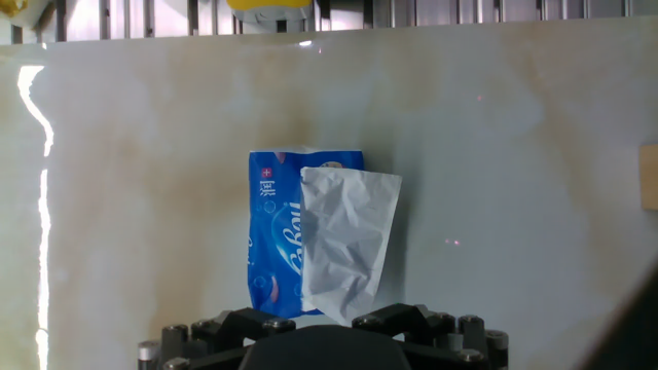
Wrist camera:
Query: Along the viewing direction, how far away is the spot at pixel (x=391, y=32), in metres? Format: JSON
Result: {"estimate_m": 0.427}
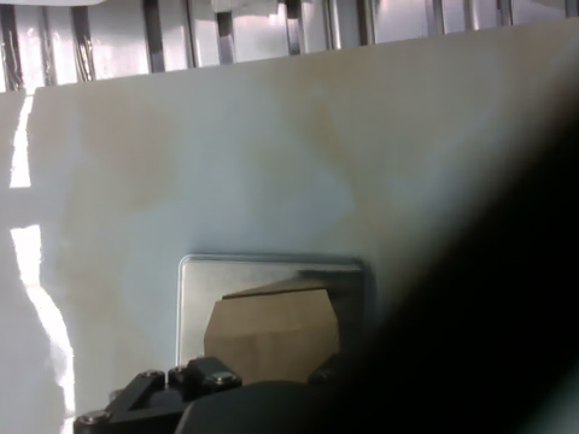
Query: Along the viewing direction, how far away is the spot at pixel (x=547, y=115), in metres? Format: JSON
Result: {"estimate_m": 0.312}
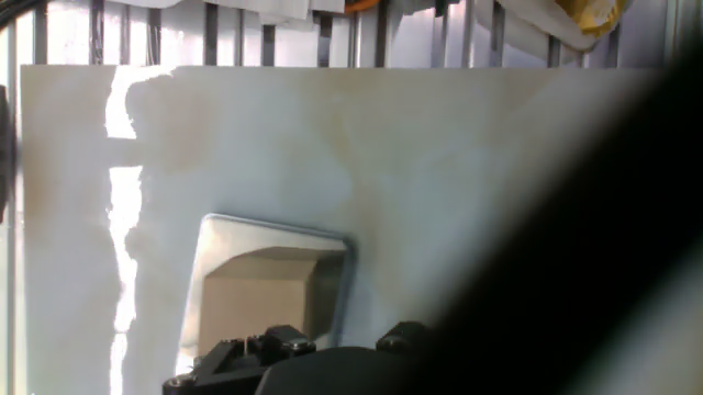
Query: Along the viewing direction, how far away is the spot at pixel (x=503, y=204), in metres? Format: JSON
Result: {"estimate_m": 0.355}
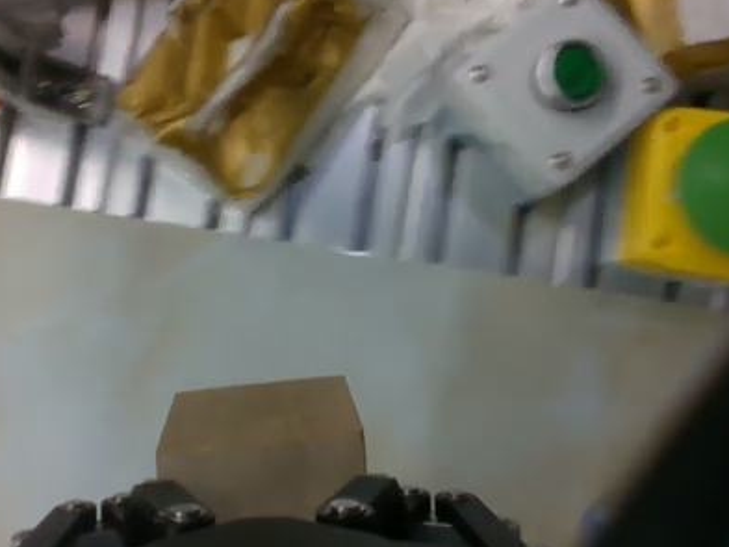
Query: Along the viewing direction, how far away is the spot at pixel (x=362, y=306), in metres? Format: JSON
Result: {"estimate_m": 0.443}
